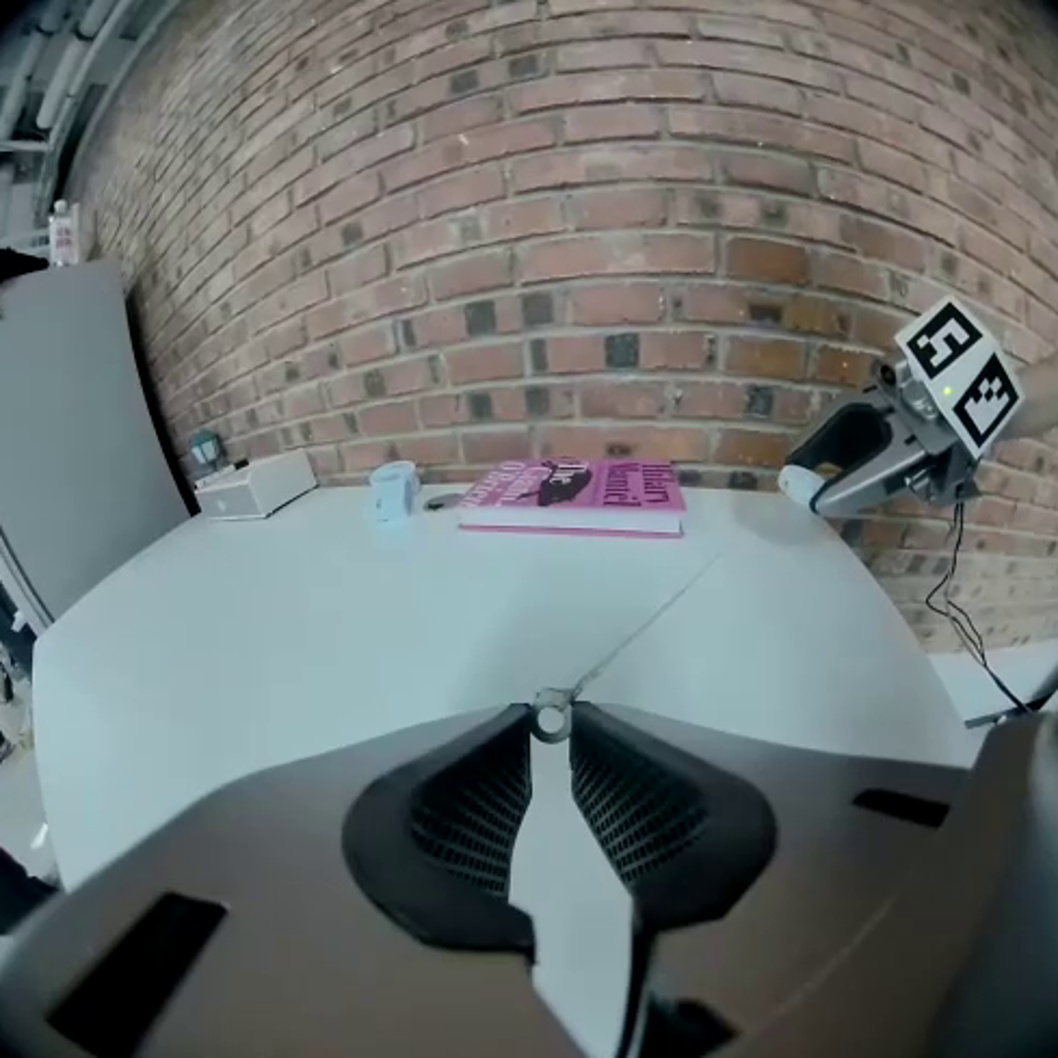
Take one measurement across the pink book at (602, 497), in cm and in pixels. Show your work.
Physical size ~ 23.3 cm
Opposite edges: (466, 494), (682, 499)
Size in pixels = sqrt((682 - 466)**2 + (499 - 494)**2) = 216 px
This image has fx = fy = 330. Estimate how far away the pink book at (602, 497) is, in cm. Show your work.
Distance = focal length * physical size / size in pixels = 330 * 23.3 / 216 = 35.6 cm
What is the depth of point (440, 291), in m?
0.35
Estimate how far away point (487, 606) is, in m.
0.25
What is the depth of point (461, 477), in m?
0.50
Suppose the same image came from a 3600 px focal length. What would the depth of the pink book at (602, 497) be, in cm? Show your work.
Distance = focal length * physical size / size in pixels = 3600 * 23.3 / 216 = 388.3 cm
